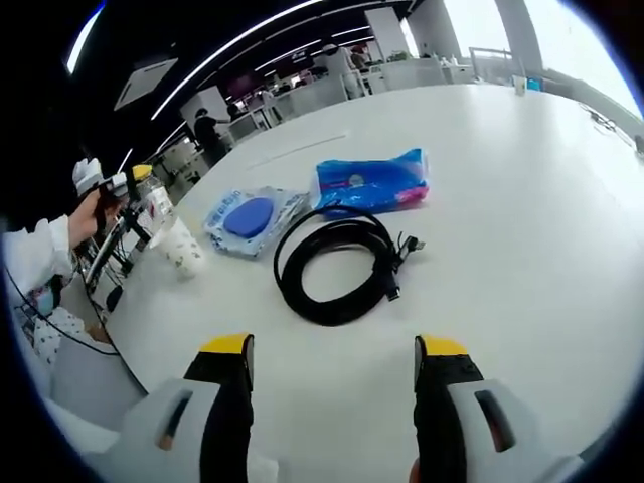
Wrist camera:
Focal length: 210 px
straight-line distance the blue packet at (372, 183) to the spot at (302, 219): 9.6 cm.
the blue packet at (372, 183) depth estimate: 24.1 cm.
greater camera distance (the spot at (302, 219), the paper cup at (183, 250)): The paper cup at (183, 250).
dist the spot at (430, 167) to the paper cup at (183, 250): 35.5 cm.
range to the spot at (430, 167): 24.5 cm.
